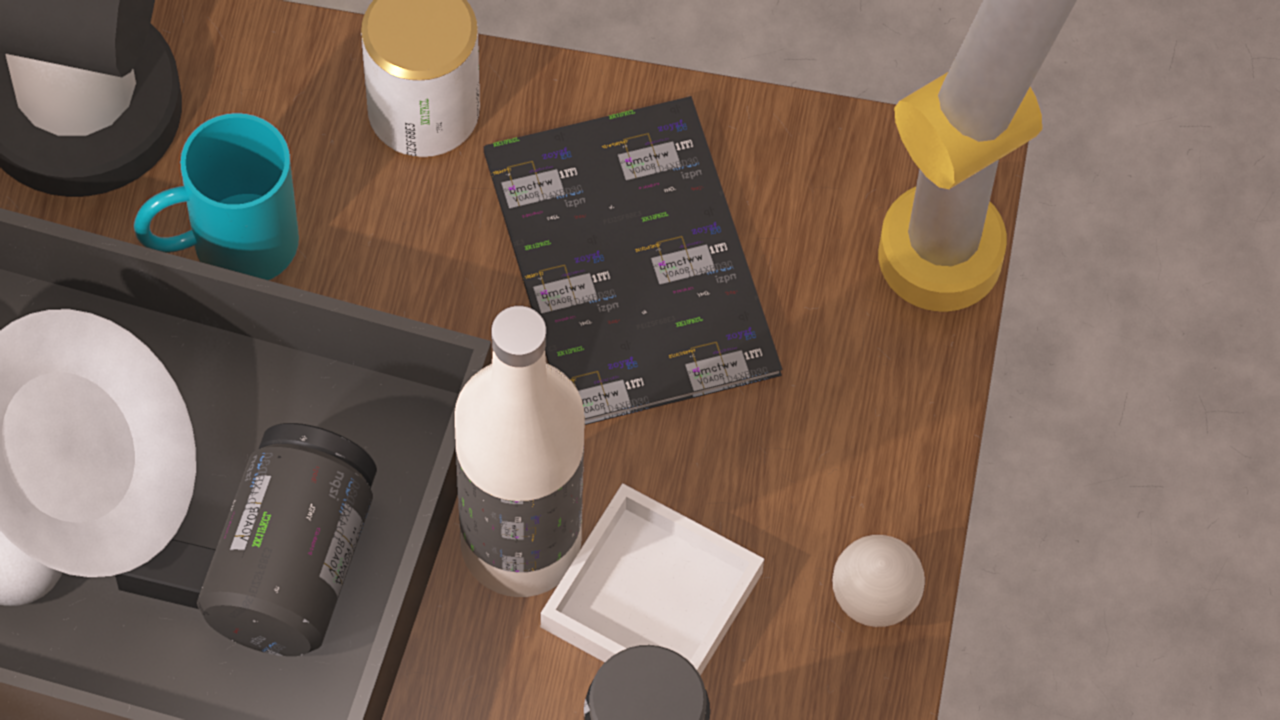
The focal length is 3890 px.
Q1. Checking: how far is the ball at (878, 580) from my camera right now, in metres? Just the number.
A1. 2.38

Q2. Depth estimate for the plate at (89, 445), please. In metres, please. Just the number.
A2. 2.38

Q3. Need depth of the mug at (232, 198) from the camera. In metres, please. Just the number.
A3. 2.54

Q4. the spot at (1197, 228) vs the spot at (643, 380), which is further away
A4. spot at (1197, 228)

